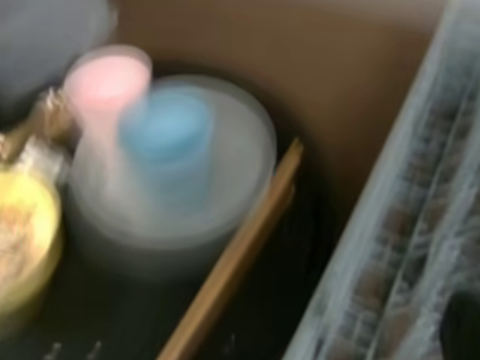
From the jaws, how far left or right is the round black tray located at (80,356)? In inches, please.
3.6 in left
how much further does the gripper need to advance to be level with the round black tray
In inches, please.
7.3 in
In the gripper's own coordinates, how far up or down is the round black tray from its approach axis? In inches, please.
9.1 in down
